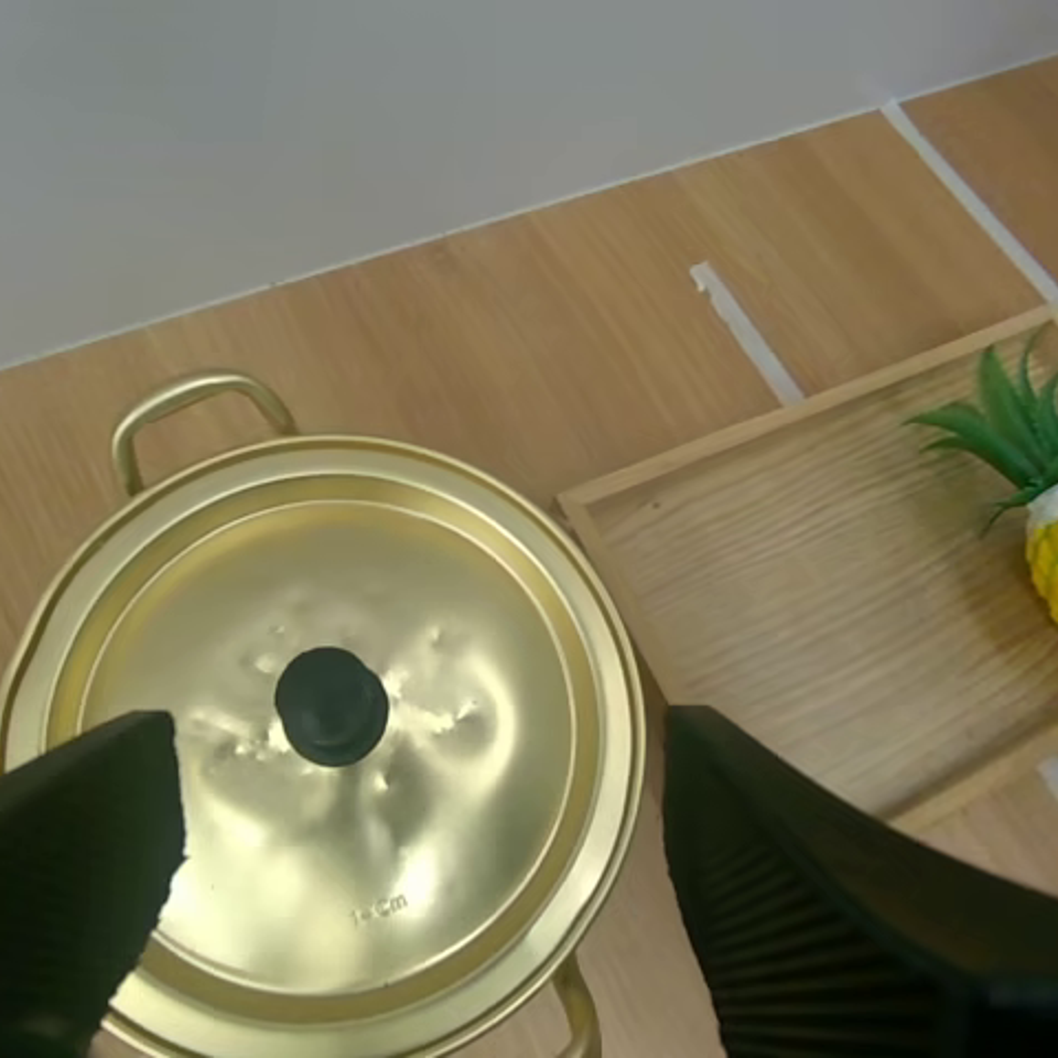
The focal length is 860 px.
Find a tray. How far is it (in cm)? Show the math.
Position in the image: (801, 571)
Edges: (814, 397), (969, 798)
Apparent size = √((969 - 814)² + (798 - 397)²) = 430 px
Real size ≈ 16.1 cm
Depth = focal length · real size / apparent size = 860 · 16.1 / 430 = 32.2 cm
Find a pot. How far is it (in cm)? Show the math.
Position in the image: (386, 660)
Edges: (4, 683), (639, 783)
Apparent size = √((639 - 4)² + (783 - 683)²) = 643 px
Real size ≈ 16.9 cm
Depth = focal length · real size / apparent size = 860 · 16.9 / 643 = 22.6 cm
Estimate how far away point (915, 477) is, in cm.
35.8
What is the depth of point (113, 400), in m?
0.342
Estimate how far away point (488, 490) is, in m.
0.261
